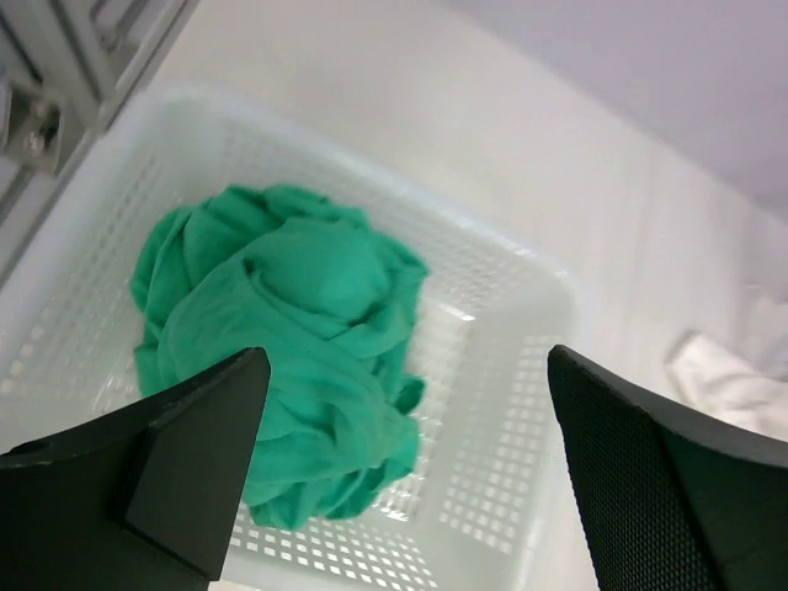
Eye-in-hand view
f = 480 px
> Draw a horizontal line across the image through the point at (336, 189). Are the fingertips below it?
Yes
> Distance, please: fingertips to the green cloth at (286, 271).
Roughly 5.4 in
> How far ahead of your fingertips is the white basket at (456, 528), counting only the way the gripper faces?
Roughly 0.7 in
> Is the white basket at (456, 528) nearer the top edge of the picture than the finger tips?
No
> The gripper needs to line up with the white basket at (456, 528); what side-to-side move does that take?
Right: 1.6 in
